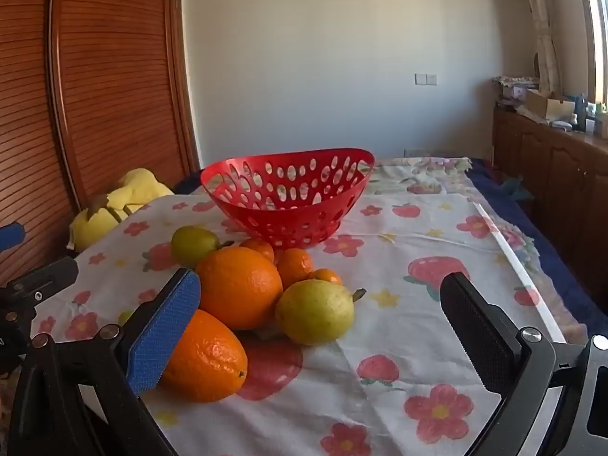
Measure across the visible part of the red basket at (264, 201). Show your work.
Real size ≈ 17.3 cm
Edge pixels: (219, 207), (360, 194)
Apparent size = sqrt((360 - 219)^2 + (207 - 194)^2) = 142 px
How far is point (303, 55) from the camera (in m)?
2.045
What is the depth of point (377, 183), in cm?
131.2
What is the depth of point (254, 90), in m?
2.202
